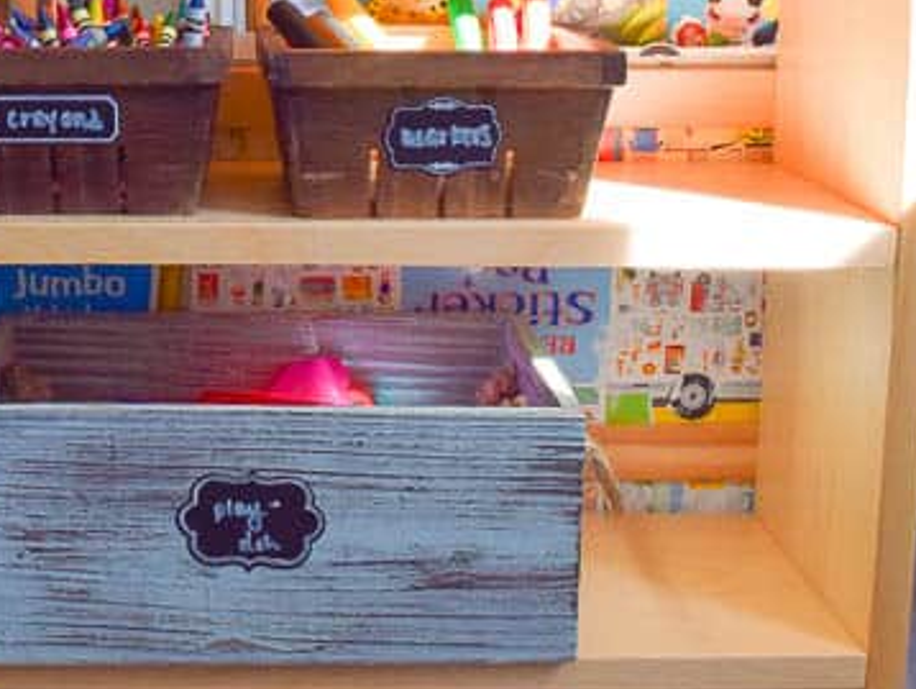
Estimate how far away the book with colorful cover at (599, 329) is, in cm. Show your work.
Edge pixels: (183, 303), (764, 321)
Actual size ≈ 37.7 cm
Apparent size = sqrt((764 - 183)^2 + (321 - 303)^2) = 581 px
Focal length ≈ 1690 px
Depth = focal length * actual size / apparent size = 1690 * 37.7 / 581 = 109.7 cm
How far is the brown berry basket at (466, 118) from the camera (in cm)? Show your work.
Edge pixels: (262, 70), (626, 79)
Actual size ≈ 18.7 cm
Apparent size = sqrt((626 - 262)^2 + (79 - 70)^2) = 364 px
Depth = focal length * actual size / apparent size = 1690 * 18.7 / 364 = 86.8 cm
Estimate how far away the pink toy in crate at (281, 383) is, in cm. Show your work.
Edge pixels: (201, 394), (372, 394)
Actual size ≈ 10.0 cm
Apparent size = 372 - 201 = 171 px
Depth = focal length * actual size / apparent size = 1690 * 10.0 / 171 = 98.8 cm
